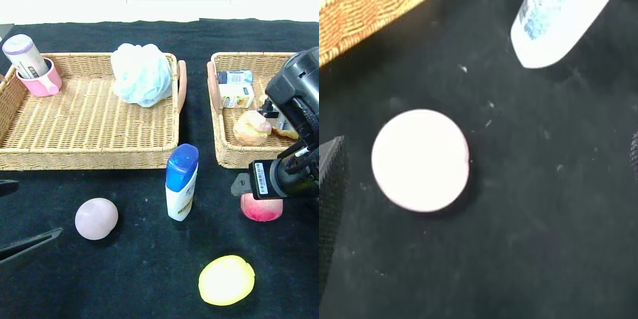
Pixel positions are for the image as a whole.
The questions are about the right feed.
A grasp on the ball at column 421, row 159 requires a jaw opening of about 6.5 cm.
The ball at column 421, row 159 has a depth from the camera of 25.0 cm.
